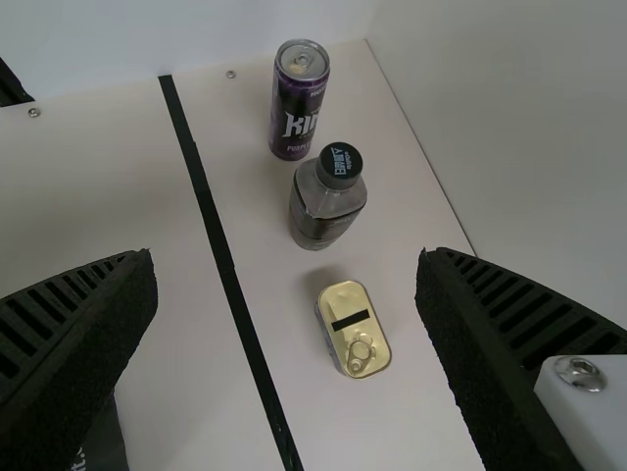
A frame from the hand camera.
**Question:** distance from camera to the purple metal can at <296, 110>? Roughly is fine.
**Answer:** 42 cm or so.

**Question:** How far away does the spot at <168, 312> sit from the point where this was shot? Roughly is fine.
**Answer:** Its depth is about 43 cm.

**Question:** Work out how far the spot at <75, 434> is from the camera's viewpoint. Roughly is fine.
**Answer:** The depth is 7 cm.

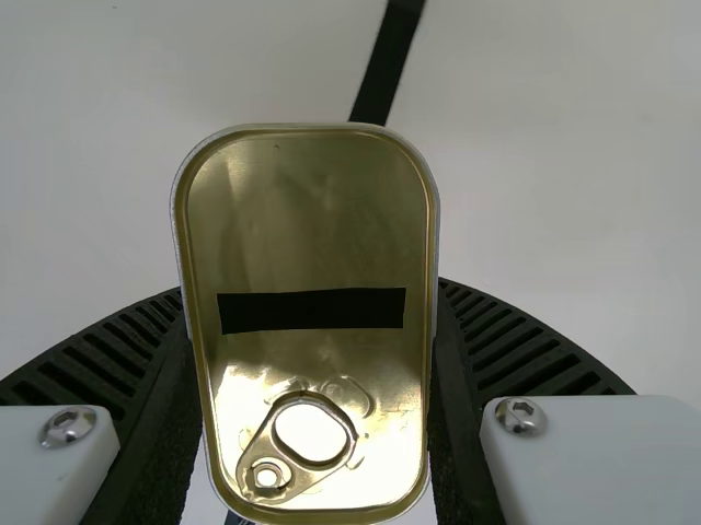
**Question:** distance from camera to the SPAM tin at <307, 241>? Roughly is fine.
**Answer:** 9 cm or so.

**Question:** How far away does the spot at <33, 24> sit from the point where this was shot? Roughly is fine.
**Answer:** Its depth is about 22 cm.

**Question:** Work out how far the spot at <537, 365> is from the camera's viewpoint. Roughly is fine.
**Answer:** The depth is 8 cm.

